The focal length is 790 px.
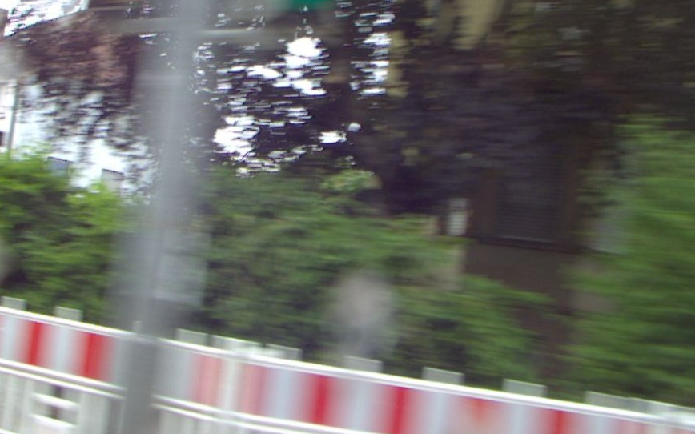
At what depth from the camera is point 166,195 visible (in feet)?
8.10

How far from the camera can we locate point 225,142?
38.1 ft

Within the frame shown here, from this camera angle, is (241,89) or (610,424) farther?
(241,89)

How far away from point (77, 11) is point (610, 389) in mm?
3921

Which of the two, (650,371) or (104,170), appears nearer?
(650,371)

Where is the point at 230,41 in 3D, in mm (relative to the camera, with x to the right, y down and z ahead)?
(-385, -546, 2552)

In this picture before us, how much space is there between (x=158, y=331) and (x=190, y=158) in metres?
0.54

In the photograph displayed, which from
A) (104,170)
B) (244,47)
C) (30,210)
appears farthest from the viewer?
(104,170)

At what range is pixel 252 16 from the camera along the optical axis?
2463mm

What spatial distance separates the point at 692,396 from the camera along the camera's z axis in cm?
488

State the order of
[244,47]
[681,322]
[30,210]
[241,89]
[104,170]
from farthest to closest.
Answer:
[104,170], [241,89], [30,210], [681,322], [244,47]

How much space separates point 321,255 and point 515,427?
2171 millimetres

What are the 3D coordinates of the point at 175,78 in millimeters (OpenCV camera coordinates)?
(-550, -427, 2485)

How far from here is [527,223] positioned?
37.8 feet

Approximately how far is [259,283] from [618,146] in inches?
201

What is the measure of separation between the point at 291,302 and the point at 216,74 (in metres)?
3.56

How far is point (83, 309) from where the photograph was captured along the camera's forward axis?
694 centimetres

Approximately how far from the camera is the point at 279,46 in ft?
8.15

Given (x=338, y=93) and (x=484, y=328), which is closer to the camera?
(x=484, y=328)

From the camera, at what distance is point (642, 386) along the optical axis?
16.6 ft

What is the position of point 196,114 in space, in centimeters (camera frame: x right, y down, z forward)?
(-49, -32, 250)

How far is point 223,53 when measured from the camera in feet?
8.07

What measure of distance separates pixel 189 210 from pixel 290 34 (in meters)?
0.61
